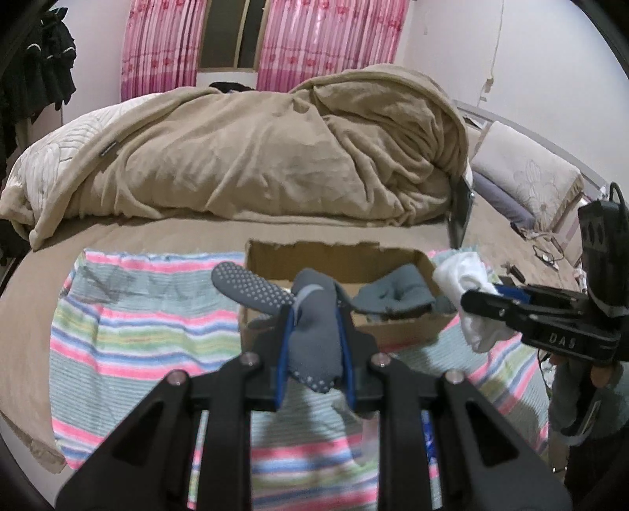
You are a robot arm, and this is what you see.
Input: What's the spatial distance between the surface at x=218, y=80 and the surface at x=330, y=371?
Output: 2904 mm
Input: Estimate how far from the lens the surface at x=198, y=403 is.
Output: 61 mm
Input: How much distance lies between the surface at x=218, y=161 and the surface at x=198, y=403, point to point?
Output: 429 mm
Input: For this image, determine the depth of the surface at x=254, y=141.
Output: 427 mm
